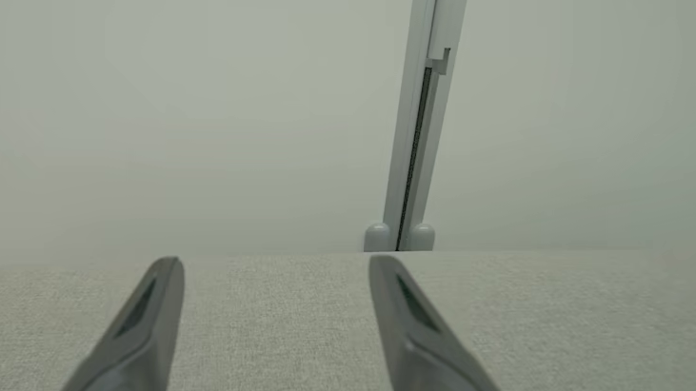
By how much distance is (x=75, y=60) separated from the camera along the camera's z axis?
59.3 cm

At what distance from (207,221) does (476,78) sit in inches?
17.72

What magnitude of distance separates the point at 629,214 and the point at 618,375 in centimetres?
64.4

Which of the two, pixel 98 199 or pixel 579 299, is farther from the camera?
pixel 98 199

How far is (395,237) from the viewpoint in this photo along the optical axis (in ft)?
2.60

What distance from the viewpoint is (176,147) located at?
2.175 ft

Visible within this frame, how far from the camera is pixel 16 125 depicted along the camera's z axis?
606 mm

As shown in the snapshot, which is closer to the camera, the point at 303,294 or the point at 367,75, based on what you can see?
the point at 303,294

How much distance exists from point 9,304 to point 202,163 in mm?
397

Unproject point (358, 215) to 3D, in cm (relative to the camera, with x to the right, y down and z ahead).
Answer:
(1.8, 3.3, 76.1)

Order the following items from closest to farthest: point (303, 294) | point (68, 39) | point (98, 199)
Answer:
point (303, 294) < point (68, 39) < point (98, 199)

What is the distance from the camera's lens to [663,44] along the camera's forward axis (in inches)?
28.87

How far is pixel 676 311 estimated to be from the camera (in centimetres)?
36.7

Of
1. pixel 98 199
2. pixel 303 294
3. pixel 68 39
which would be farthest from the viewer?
pixel 98 199

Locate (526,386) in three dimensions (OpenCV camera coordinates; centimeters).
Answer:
(10.2, 10.9, 27.0)

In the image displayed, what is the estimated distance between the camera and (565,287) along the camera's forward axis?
0.39m

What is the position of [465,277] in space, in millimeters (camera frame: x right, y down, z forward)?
(96, 67, 392)

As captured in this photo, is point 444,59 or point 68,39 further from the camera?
point 444,59

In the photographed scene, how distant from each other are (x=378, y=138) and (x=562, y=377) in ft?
1.58

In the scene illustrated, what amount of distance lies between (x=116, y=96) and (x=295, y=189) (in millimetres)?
288

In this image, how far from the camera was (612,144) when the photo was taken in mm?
784

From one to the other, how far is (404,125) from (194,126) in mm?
305

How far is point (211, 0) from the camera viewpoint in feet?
1.98
